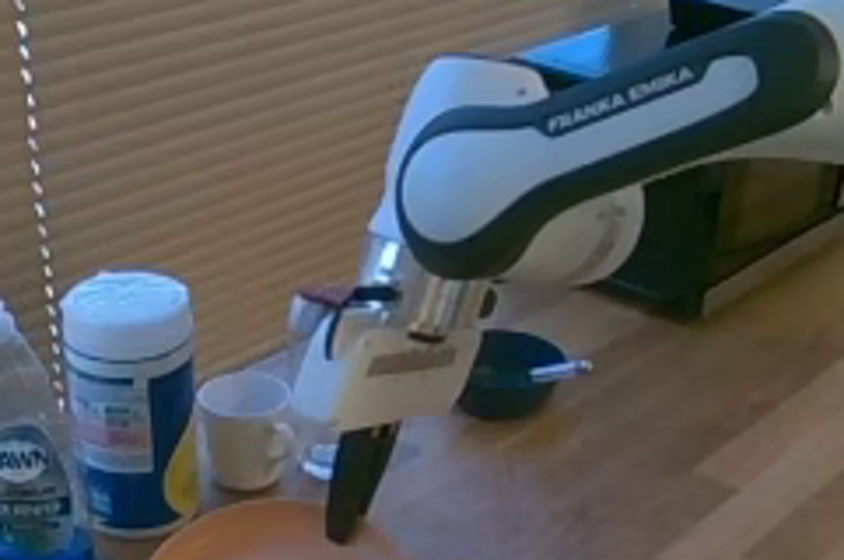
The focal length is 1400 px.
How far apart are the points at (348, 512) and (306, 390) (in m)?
0.133
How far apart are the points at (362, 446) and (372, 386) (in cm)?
6.3
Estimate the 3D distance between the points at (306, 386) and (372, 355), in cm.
5.1
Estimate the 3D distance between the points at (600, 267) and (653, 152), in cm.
15.0
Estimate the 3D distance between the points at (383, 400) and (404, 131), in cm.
18.2
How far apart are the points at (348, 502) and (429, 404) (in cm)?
9.5
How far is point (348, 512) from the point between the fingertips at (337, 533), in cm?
2.6
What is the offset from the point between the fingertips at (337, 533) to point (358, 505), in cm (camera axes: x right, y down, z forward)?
1.4, -2.1, -1.8
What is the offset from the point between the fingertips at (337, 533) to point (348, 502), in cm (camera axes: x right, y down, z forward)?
0.6, -2.4, -2.1
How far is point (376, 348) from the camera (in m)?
0.929
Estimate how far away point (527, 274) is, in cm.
85.0
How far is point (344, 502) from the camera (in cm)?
101.8
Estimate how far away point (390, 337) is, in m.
0.939
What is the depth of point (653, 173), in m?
0.755
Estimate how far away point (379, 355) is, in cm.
94.3
